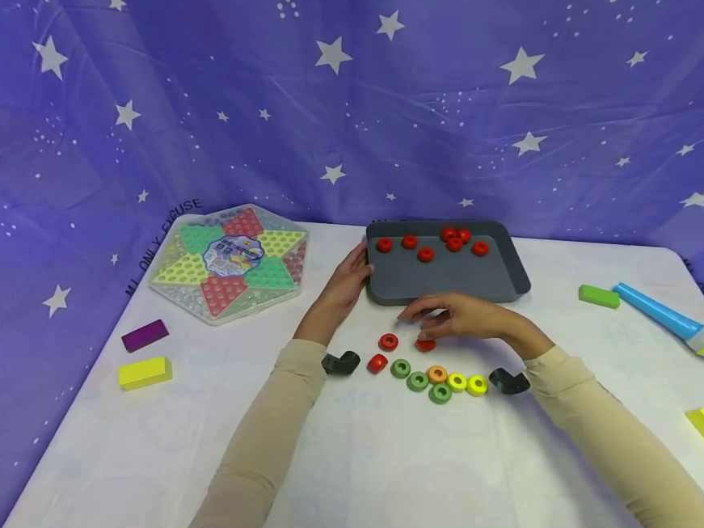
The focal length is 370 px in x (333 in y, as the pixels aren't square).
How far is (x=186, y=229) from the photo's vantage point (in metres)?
0.714

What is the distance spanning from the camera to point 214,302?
60.6 cm

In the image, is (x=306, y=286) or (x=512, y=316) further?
(x=306, y=286)

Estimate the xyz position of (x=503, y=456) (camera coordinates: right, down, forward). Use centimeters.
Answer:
(19.8, 28.0, 48.2)

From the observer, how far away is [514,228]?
0.718m

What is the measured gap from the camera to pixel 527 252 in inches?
28.58

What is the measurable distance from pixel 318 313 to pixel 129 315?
31.6 centimetres

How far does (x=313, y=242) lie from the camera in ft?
2.336

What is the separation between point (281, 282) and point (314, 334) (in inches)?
6.38

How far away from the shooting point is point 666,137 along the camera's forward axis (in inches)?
20.32

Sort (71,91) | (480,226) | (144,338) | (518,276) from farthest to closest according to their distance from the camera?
1. (480,226)
2. (518,276)
3. (144,338)
4. (71,91)

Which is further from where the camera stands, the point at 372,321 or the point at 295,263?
the point at 295,263

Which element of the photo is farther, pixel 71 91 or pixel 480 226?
pixel 480 226

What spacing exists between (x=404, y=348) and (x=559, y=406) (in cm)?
22.5

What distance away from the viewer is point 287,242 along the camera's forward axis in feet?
2.278

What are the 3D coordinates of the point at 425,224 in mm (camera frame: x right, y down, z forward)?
(141, -85, 709)

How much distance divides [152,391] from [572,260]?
755mm

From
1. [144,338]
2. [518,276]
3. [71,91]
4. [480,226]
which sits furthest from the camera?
[480,226]

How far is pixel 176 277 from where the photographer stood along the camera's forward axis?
0.632 metres

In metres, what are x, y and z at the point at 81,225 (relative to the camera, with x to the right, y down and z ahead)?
(-0.372, -0.059, 0.512)

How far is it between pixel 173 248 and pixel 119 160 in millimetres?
188

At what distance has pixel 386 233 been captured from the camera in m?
0.693

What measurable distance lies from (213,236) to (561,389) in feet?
1.995
